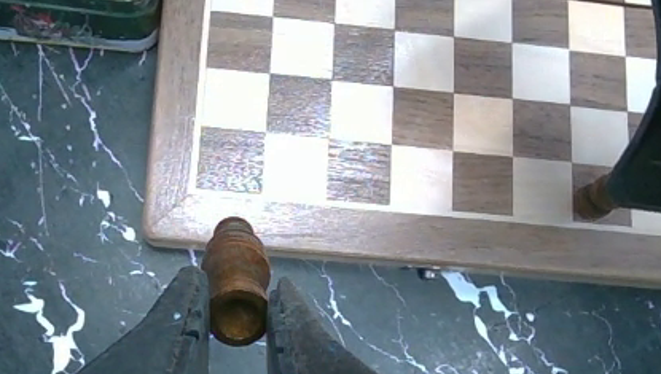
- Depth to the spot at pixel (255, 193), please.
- 32.0 centimetres
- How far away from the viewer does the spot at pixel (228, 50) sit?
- 33.2 centimetres
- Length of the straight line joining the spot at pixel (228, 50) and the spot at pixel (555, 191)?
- 17.4 centimetres
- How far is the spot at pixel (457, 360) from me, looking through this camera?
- 34.9 centimetres
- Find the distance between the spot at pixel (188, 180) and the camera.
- 31.5 centimetres
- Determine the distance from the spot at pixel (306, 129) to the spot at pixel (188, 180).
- 6.1 centimetres
